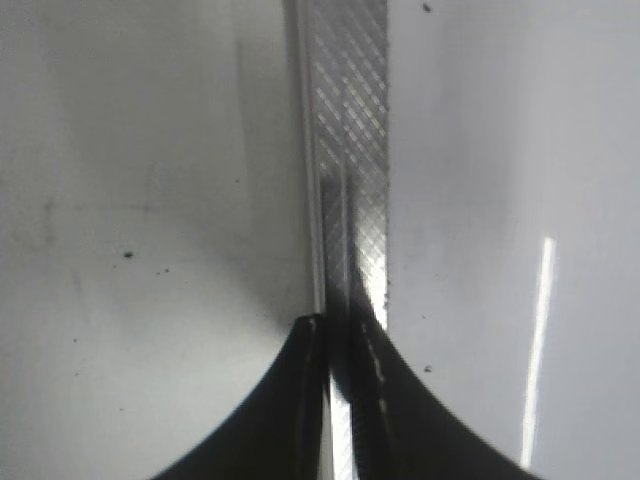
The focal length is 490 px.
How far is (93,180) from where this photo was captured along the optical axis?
10.3 centimetres

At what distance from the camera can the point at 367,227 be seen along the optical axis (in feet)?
0.373

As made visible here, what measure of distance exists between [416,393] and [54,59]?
0.296ft

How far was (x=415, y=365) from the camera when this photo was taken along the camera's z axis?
0.428 feet

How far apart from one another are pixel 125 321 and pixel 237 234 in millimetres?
33

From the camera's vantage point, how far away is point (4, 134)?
0.319ft

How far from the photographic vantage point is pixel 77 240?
0.106 m

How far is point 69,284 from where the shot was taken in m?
0.109

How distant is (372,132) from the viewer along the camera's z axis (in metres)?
0.107

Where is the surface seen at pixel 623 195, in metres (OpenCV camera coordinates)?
(0.077, -0.007, 0.126)

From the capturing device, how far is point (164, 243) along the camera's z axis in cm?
11.0

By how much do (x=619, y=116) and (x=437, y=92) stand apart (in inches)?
1.89

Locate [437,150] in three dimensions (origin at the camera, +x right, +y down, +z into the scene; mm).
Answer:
(26, -17, 111)

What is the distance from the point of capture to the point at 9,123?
3.81 inches

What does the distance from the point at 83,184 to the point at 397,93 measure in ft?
0.225

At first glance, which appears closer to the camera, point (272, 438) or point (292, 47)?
point (272, 438)

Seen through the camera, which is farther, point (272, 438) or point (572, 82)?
point (572, 82)

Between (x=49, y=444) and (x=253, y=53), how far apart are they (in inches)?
4.20

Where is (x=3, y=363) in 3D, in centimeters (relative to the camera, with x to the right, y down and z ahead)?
(-7.3, 3.2, 11.4)

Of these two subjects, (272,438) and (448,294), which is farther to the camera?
(448,294)

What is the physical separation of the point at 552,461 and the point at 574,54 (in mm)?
120
